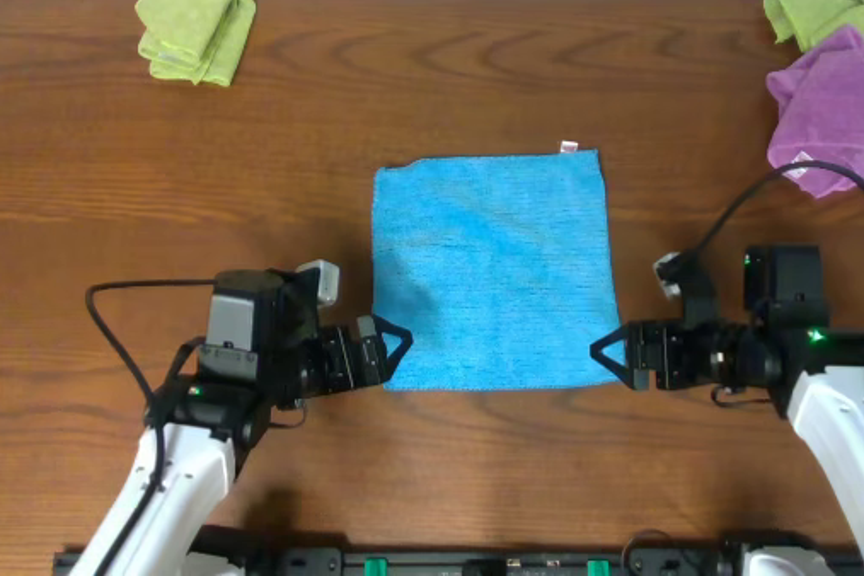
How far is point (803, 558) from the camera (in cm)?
65.1
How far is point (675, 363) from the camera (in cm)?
72.1
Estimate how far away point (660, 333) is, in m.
0.722
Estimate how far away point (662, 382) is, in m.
0.720
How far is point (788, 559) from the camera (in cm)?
64.7
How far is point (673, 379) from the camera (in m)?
0.719
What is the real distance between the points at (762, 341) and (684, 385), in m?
0.123
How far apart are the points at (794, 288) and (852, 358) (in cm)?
8.9
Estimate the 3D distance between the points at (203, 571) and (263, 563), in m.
0.065
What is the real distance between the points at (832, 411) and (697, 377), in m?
0.193
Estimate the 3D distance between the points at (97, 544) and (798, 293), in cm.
55.2
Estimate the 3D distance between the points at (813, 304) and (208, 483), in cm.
49.6
